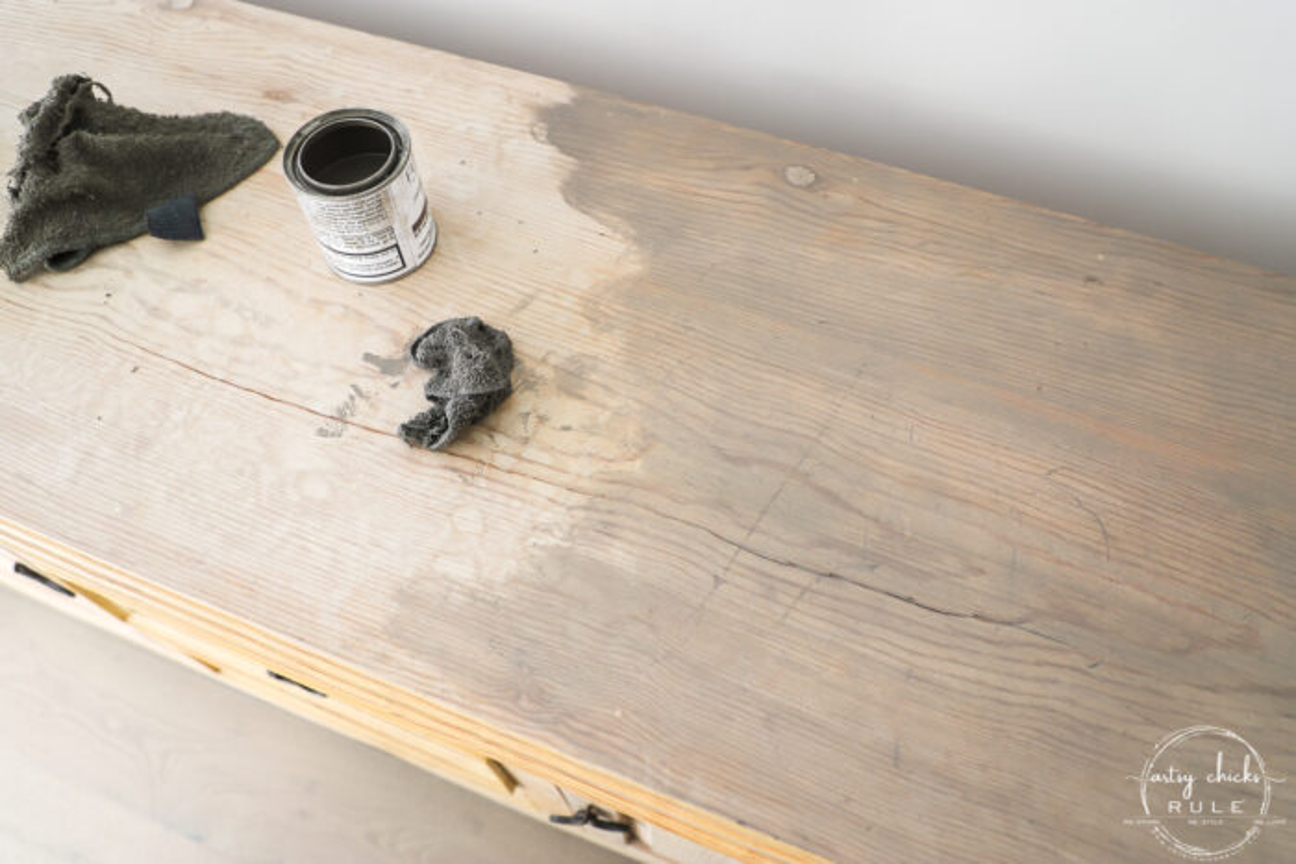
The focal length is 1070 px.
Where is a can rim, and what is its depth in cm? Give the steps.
Position in the image: (332, 121)
Edges: (284, 165), (408, 139)
Size in the image = √((408 - 284)² + (165 - 139)²) = 127 px
Actual size ≈ 7.3 cm
Distance = focal length × actual size / size in the image = 1070 × 7.3 / 127 = 61.5 cm
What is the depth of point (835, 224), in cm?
68.6
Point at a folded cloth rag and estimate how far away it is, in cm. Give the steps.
Position in the image: (458, 380)
Edges: (424, 446), (486, 324)
Size in the image = √((486 - 424)² + (446 - 324)²) = 137 px
Actual size ≈ 7.8 cm
Distance = focal length × actual size / size in the image = 1070 × 7.8 / 137 = 60.9 cm
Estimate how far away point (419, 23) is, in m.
0.879
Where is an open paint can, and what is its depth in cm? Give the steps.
Position in the image: (361, 193)
Edges: (326, 113), (398, 278)
Size in the image = √((398 - 326)² + (278 - 113)²) = 180 px
Actual size ≈ 10.6 cm
Distance = focal length × actual size / size in the image = 1070 × 10.6 / 180 = 63.0 cm
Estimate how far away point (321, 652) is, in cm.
56.3
